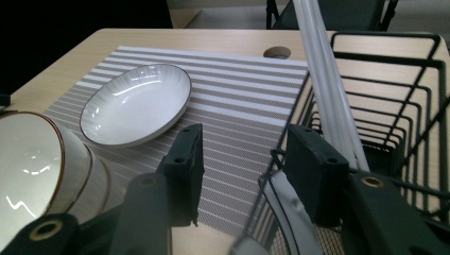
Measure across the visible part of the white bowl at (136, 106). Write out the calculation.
True size ≈ 17.5 cm
Edge pixels: (83, 133), (189, 80)
Size in the image = sqrt((189 - 83)^2 + (133 - 80)^2) = 119 px
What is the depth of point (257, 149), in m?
0.29
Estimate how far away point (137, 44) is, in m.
0.56
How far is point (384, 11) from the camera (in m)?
1.03
